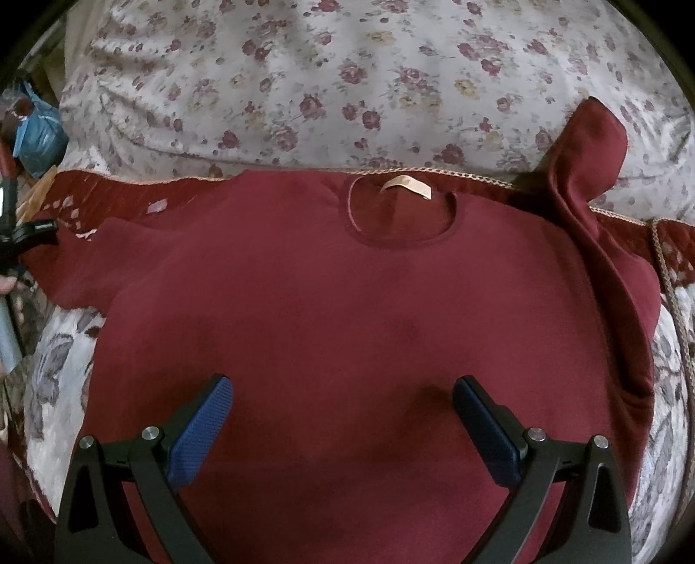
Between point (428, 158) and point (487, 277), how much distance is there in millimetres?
163

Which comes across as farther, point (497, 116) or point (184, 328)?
point (497, 116)

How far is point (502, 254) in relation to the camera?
6.49 inches

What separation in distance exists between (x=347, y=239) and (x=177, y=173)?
0.307 m

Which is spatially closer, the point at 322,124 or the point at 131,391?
the point at 131,391

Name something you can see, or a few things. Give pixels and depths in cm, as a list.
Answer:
- floral quilt (347, 78): 20.6 cm

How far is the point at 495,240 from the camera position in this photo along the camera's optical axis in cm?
17.5

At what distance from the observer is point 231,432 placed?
0.106m

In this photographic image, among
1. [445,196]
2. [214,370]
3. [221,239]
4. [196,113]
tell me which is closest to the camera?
[214,370]

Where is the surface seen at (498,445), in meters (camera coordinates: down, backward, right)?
(0.047, -0.066, 0.050)

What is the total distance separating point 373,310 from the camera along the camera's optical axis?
144 mm

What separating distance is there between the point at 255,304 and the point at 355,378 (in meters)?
0.072

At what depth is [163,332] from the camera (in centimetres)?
13.4

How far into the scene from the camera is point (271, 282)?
0.521 ft

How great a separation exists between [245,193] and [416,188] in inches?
6.03

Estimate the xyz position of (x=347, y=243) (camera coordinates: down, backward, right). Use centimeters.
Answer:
(-3.7, -17.9, 0.3)

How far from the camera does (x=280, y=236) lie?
0.185 meters

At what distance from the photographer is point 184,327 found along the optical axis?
137mm
